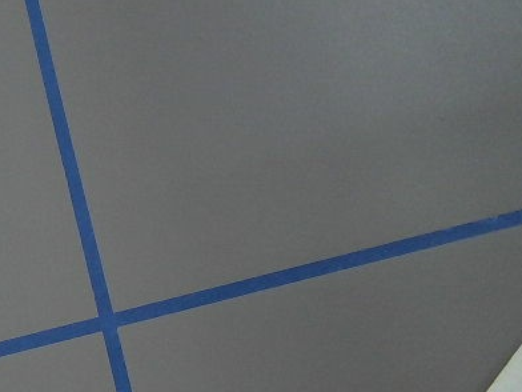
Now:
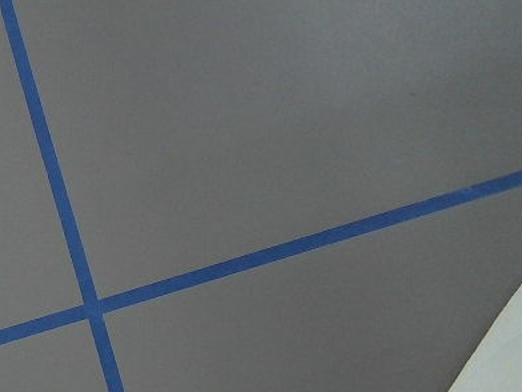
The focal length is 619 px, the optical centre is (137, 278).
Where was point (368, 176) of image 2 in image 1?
[393, 200]
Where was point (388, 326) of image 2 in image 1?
[405, 353]
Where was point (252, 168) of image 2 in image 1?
[275, 186]
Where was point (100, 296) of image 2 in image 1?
[115, 309]
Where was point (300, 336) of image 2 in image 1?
[316, 360]
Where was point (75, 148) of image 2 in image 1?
[96, 157]
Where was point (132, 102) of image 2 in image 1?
[156, 112]
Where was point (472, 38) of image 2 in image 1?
[506, 62]
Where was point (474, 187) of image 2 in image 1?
[501, 216]
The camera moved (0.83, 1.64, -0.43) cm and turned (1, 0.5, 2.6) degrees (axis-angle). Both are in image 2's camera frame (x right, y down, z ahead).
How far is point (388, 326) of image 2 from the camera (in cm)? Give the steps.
Match in image 1: (405, 353)
Lens distortion: small
Corrected for the turn = (405, 353) rotated by (-1, -0.5, -2.6) degrees = (403, 352)
Disparity in y = 352 - 326 = 26 px
Pixels from centre = 352 - 278 = 74 px
Depth = (focal length * move down - pixels from centre * move ahead) / disparity = (619 * 1.64 - 74 * (-0.43)) / 26 = (1015.16 - (-31.82)) / 26 = 1046.98 / 26 = 40.3 cm
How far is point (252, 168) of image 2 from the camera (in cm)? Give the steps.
Match in image 1: (275, 186)
Lens distortion: small
Corrected for the turn = (275, 186) rotated by (-1, -0.5, -2.6) degrees = (265, 191)
Disparity in y = 191 - 168 = 23 px
Pixels from centre = 191 - 278 = -87 px
Depth = (focal length * move down - pixels from centre * move ahead) / disparity = (619 * 1.64 - (-87) * (-0.43)) / 23 = (1015.16 - 37.41) / 23 = 977.75 / 23 = 42.5 cm
